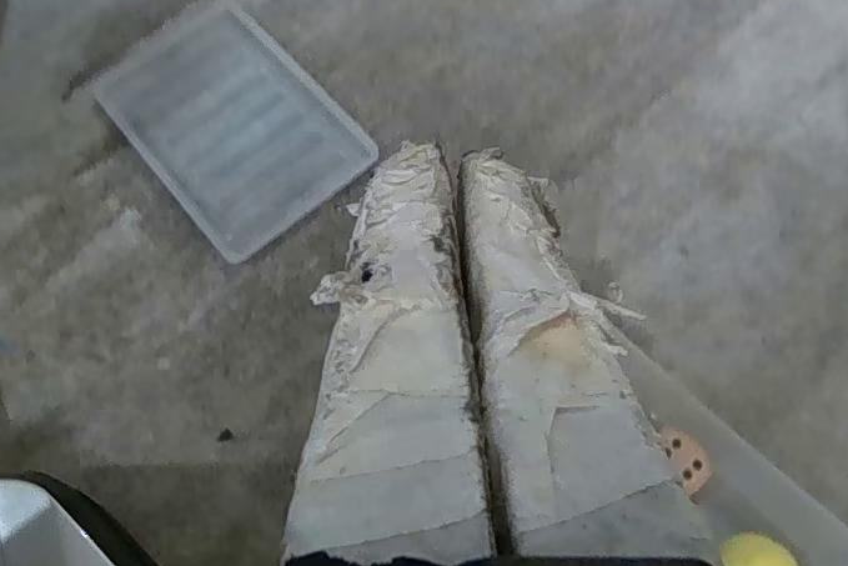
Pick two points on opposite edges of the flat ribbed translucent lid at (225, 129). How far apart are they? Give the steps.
Physical span ~ 18.5 cm
Edges: (161, 182), (301, 69)
Apparent span = sqrt((301 - 161)**2 + (182 - 69)**2) = 180 px
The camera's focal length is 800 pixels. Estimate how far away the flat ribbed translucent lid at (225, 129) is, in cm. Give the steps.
Distance = focal length * physical span / apparent span = 800 * 18.5 / 180 = 82.2 cm
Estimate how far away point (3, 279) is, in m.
0.764
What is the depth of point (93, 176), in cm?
80.7
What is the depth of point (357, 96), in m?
0.827
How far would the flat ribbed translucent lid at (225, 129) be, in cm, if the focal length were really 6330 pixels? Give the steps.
Distance = focal length * physical span / apparent span = 6330 * 18.5 / 180 = 650.6 cm
